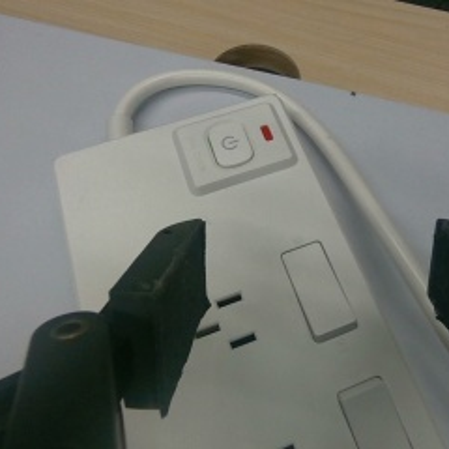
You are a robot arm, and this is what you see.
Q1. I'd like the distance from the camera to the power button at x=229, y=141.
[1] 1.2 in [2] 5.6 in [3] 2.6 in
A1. 2

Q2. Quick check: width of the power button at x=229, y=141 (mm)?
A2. 13 mm.

